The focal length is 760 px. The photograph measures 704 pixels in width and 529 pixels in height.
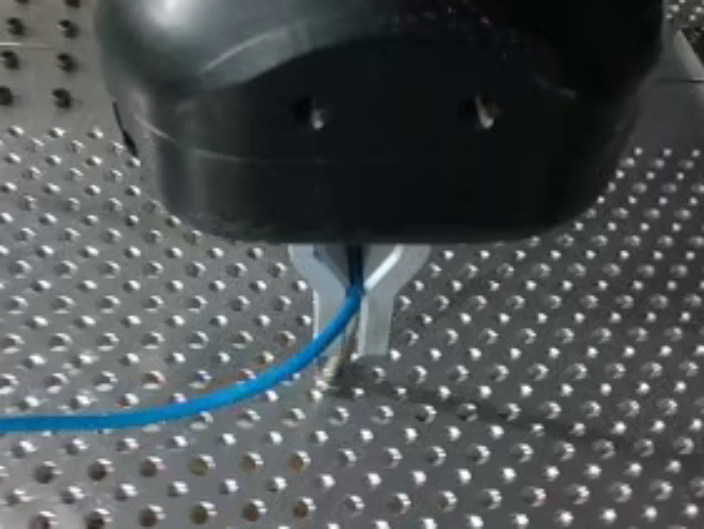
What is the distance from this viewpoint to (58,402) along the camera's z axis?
30.7 centimetres

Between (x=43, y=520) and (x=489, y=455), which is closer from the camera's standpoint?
(x=43, y=520)

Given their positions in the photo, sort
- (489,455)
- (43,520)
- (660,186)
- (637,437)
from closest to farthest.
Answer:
(43,520)
(489,455)
(637,437)
(660,186)

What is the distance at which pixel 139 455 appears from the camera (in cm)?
30.1

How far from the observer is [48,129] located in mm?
397

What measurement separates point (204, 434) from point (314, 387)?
0.054 metres

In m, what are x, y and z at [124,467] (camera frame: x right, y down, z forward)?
(-0.091, 0.081, 0.297)

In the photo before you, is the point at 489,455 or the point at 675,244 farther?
the point at 675,244

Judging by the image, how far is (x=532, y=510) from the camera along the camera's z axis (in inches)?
12.80

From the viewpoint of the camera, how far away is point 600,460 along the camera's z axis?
0.347m

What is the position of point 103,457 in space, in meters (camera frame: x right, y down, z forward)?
(-0.099, 0.077, 0.298)

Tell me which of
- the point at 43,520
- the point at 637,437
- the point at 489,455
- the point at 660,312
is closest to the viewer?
the point at 43,520

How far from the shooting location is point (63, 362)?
12.54 inches

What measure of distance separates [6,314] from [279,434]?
0.433ft

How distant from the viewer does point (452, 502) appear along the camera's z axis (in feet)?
1.052

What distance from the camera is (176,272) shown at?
35.9 cm

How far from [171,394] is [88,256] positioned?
85mm

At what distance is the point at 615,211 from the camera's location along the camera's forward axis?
448 mm

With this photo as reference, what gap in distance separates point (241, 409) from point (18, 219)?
146 mm

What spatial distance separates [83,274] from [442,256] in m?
0.180

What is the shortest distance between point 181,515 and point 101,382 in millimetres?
70

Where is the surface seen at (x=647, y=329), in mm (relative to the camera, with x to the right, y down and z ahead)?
(148, 33, 398)

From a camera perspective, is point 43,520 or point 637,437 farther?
point 637,437
